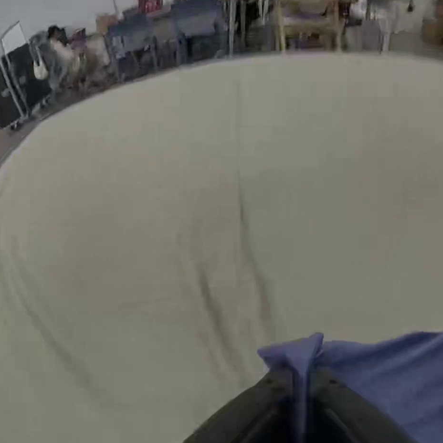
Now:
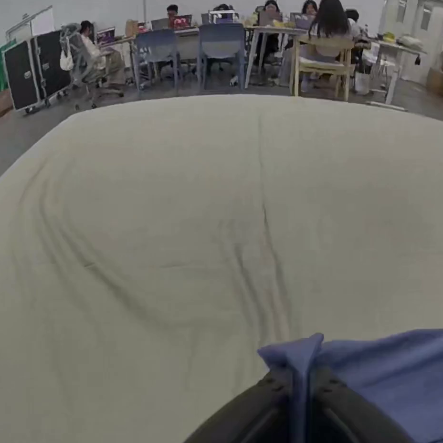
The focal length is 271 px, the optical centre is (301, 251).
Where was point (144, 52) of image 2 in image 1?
[119, 43]
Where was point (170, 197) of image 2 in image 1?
[123, 207]
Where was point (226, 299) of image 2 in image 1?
[196, 361]
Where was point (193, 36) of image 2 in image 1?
[166, 18]
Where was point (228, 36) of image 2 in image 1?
[204, 10]
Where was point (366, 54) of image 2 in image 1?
[354, 8]
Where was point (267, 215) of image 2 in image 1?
[248, 213]
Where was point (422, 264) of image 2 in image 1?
out of view
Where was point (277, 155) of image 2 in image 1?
[259, 124]
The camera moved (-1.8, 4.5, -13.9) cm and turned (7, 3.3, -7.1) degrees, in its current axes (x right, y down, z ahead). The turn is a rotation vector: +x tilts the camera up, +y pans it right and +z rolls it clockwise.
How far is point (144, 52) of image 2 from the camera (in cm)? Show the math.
Same point in image 1: (119, 43)
Lens distortion: too large to triangulate
Depth by eye ≈ 215.3 cm
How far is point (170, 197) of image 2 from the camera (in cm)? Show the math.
Same point in image 1: (123, 207)
Lens distortion: too large to triangulate
Depth by eye ≈ 45.2 cm
